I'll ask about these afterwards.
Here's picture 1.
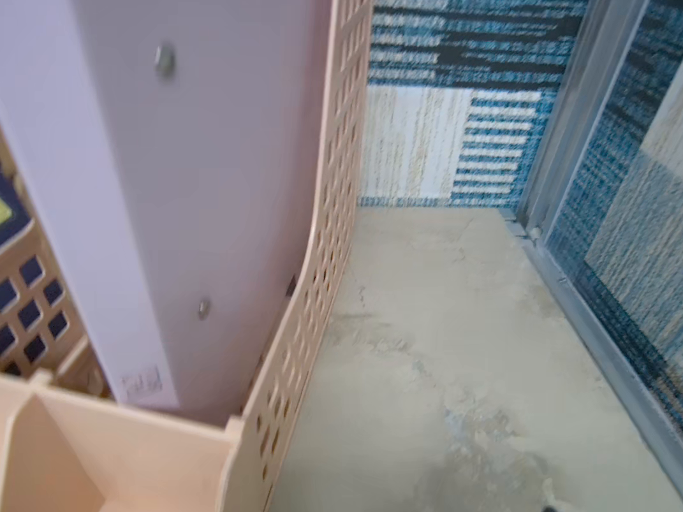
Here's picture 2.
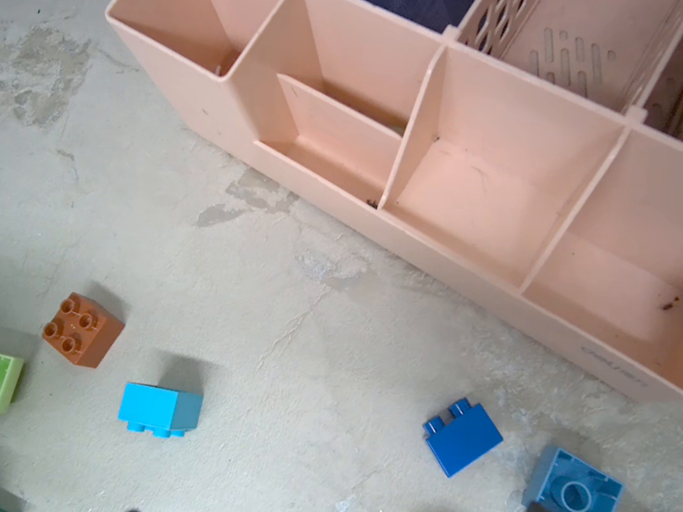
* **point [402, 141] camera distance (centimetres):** 21
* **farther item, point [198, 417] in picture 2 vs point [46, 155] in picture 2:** point [46, 155] in picture 2
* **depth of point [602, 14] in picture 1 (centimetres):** 41
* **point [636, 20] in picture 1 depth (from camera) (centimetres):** 39
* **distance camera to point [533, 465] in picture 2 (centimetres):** 22
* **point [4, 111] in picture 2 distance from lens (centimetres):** 35
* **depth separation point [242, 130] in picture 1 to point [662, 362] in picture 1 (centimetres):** 16
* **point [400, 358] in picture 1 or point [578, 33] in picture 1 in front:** point [400, 358] in picture 1
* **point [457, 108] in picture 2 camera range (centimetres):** 22
